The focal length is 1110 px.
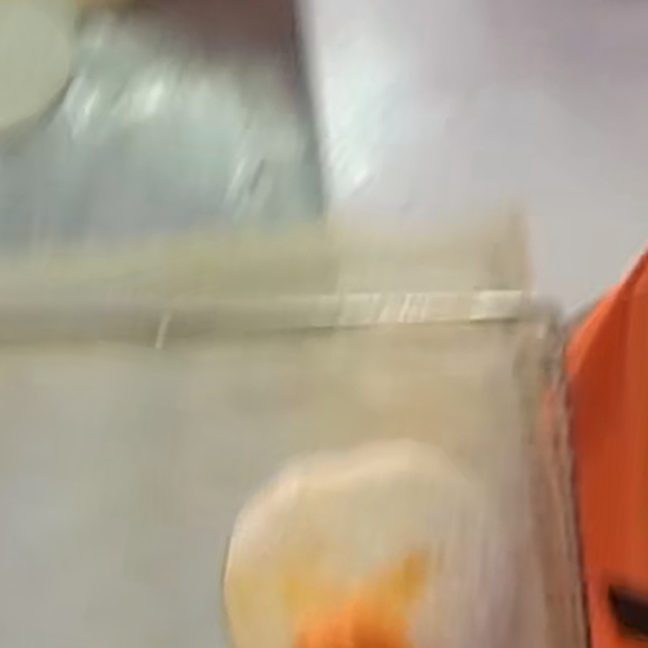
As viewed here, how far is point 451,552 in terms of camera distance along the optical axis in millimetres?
402

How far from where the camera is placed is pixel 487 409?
422mm

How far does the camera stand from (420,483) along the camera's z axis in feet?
1.337

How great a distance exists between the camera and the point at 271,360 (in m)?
0.414

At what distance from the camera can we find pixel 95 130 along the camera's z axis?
42.5cm

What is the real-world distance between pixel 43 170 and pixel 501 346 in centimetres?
18.6

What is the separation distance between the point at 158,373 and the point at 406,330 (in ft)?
0.309

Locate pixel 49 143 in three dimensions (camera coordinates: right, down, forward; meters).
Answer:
(-0.107, -0.071, 0.420)

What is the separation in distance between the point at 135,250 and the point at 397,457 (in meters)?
0.124

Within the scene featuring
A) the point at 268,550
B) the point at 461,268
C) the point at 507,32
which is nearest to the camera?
the point at 268,550

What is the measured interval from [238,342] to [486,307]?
0.310 feet

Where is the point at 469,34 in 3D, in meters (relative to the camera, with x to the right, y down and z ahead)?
(0.167, -0.338, 1.315)

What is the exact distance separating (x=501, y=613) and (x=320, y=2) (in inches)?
38.96

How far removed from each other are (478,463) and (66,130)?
199 millimetres

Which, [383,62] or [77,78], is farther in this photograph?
[383,62]

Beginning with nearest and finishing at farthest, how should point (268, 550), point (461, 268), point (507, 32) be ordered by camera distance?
point (268, 550) < point (461, 268) < point (507, 32)

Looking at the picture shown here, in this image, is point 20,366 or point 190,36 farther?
point 190,36

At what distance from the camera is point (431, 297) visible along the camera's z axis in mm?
429

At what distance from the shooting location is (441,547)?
40.2cm

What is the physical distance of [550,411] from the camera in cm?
42.9

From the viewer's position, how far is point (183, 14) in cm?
44.3

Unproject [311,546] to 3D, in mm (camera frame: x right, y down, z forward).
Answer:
(-5, 77, 394)
